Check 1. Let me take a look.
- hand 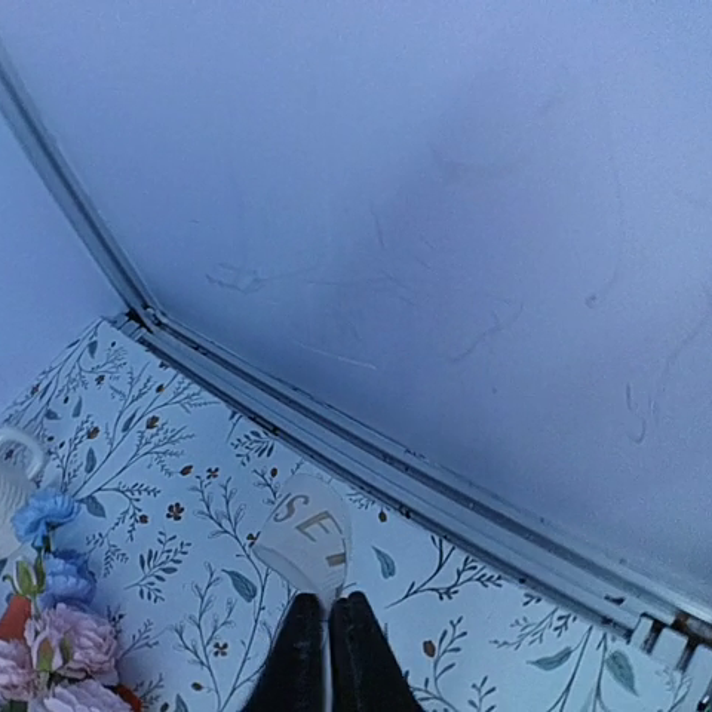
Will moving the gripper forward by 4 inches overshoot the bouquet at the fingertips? yes
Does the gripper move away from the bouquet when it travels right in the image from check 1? yes
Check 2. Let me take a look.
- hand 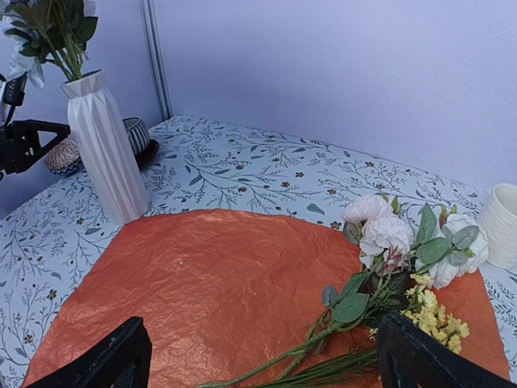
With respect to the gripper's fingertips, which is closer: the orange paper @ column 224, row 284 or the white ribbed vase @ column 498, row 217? the orange paper
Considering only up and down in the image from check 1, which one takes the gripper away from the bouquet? up
